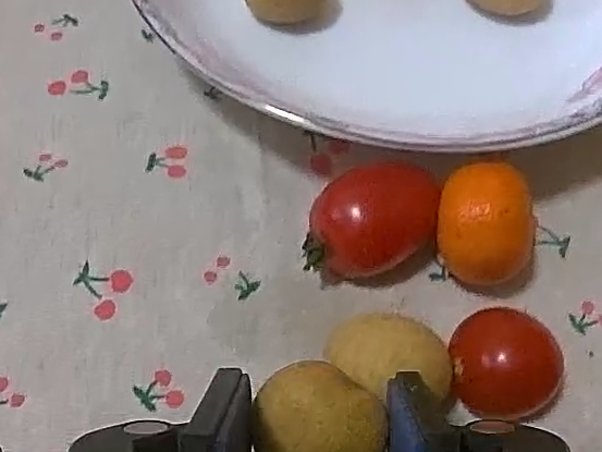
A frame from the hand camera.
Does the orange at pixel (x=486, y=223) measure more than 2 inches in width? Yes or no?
No
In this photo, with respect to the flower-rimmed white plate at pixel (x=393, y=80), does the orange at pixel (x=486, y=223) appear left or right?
Right
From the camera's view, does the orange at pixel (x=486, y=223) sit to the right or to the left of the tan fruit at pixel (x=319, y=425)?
Right
